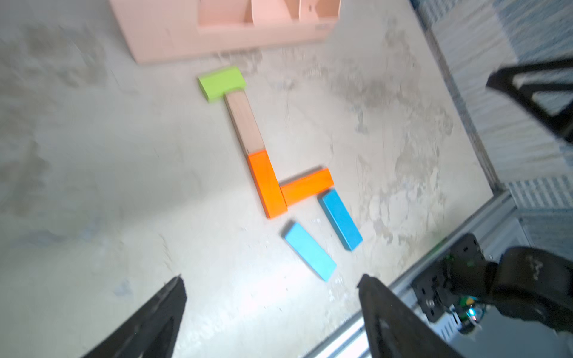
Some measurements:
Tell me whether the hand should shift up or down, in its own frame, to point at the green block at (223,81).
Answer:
up
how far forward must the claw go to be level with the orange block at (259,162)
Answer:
approx. 7.8 inches
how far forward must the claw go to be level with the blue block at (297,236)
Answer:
approx. 6.1 inches
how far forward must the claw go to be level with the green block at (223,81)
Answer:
approx. 9.9 inches
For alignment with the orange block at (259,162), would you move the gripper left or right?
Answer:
left
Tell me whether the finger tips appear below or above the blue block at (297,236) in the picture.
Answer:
below
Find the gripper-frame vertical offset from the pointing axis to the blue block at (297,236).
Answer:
4.5 inches down
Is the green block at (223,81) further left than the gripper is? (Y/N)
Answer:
Y
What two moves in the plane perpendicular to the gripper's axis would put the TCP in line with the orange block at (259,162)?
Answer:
1.1 inches left, 1.0 inches down
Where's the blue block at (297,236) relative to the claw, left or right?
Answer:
right
